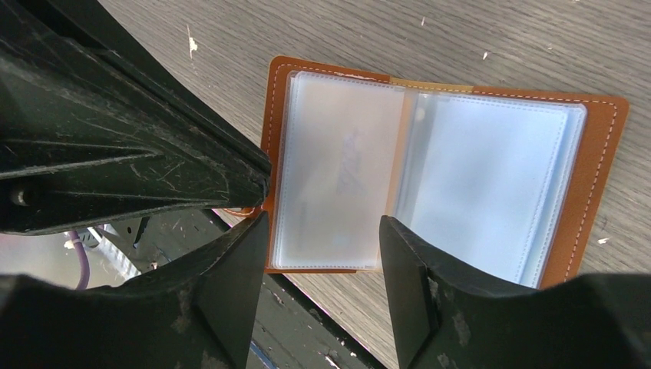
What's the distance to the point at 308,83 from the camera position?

14.5cm

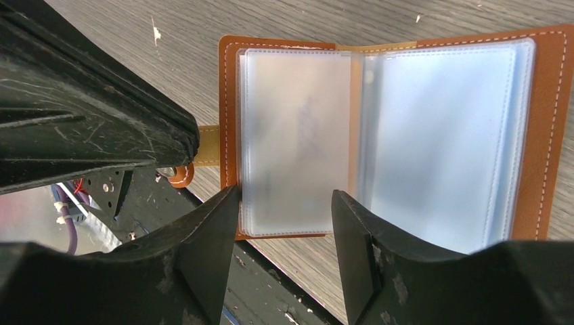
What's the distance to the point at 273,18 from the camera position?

18.0cm

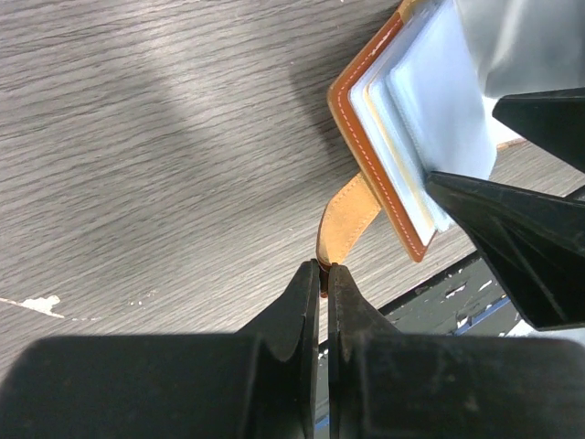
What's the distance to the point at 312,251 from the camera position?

20.4cm

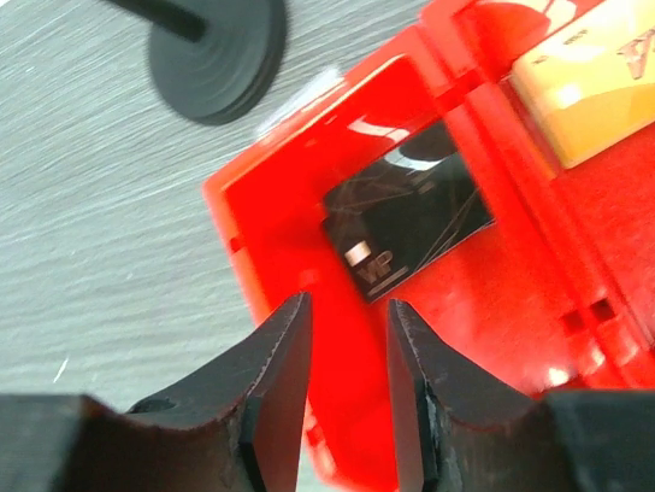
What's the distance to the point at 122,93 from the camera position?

40.0cm

